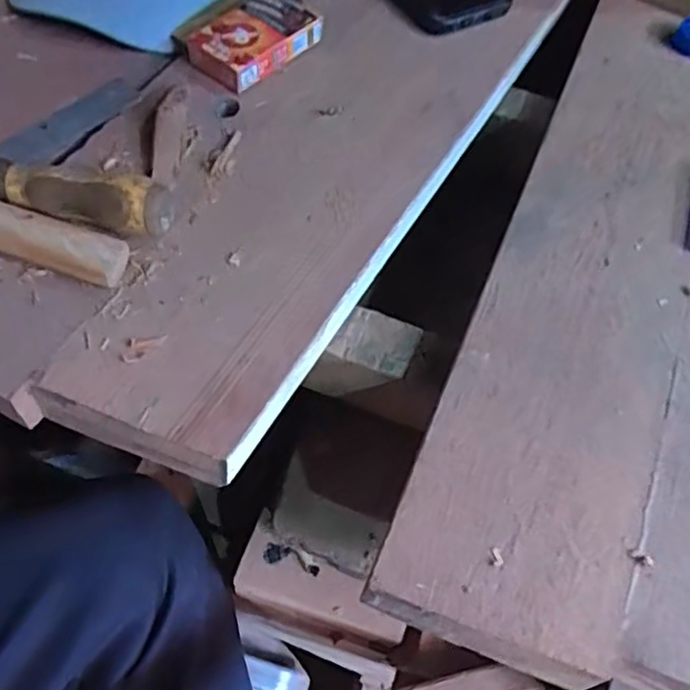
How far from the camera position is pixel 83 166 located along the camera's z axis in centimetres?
43.3

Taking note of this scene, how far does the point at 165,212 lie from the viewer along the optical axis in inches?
15.27

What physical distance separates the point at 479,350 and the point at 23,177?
28.5 cm

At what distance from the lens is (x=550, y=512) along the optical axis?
333 mm

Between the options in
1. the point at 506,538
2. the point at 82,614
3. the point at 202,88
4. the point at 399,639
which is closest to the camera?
the point at 506,538

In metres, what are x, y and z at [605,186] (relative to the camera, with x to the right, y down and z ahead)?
(0.167, -0.100, 0.458)

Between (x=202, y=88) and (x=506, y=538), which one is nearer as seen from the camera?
(x=506, y=538)

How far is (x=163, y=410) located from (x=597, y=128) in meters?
0.354

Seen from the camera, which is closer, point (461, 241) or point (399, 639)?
point (399, 639)

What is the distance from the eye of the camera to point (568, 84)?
1.688 ft

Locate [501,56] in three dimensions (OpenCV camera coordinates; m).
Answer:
(0.112, -0.207, 0.521)

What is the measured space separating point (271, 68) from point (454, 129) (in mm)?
136

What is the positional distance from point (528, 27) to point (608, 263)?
228 mm

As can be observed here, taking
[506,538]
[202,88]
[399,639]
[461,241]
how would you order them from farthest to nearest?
[461,241], [202,88], [399,639], [506,538]

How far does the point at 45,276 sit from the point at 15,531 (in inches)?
6.07

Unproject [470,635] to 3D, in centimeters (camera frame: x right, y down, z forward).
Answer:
(5.9, 13.8, 30.3)

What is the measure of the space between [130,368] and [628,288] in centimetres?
29.8

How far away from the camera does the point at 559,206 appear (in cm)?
44.8

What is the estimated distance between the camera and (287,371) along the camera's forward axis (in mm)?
360

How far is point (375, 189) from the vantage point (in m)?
0.438

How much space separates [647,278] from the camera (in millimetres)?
421

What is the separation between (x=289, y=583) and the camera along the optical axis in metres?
0.440

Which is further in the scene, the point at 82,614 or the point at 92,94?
the point at 92,94
